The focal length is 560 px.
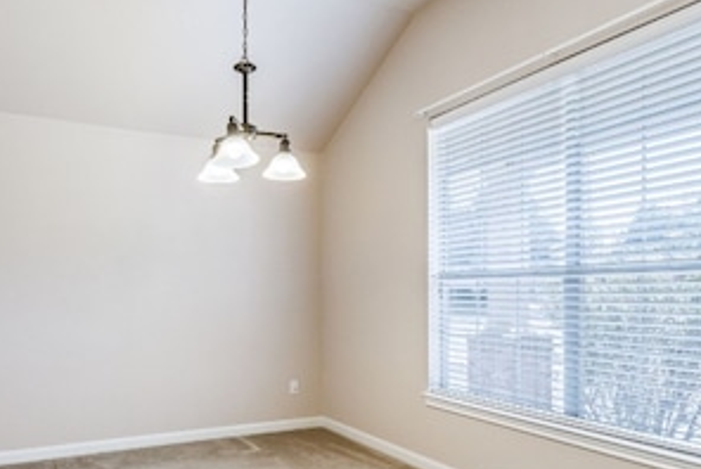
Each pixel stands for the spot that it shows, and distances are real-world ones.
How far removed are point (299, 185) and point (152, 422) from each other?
2.37 m

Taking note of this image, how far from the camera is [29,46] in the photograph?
3.37m

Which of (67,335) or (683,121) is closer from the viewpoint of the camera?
(683,121)

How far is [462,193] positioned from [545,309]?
0.92 meters

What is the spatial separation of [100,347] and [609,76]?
3.62 metres

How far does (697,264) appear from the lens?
8.48 ft

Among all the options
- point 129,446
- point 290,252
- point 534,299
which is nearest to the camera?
point 534,299

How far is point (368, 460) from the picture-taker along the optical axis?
3.98 meters

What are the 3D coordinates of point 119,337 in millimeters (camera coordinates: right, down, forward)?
(-1816, 813, 4048)

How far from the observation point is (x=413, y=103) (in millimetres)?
4119

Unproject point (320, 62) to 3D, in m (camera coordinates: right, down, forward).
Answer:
(-0.28, -1.22, 4.27)

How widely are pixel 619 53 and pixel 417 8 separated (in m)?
1.57

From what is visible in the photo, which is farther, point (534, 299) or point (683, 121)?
point (534, 299)

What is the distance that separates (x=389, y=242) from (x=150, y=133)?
6.70ft

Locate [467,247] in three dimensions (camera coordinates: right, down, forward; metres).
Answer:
(0.68, 0.11, 3.72)

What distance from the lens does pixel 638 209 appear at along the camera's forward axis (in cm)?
284

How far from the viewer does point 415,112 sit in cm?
408

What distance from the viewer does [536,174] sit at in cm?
335

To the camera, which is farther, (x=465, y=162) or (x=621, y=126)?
(x=465, y=162)

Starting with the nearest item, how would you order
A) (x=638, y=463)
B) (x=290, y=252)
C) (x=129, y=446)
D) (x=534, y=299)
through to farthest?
(x=638, y=463)
(x=534, y=299)
(x=129, y=446)
(x=290, y=252)

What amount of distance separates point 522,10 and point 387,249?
174 cm

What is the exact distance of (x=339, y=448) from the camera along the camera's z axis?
4.25 metres

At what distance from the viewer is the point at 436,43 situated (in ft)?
13.0
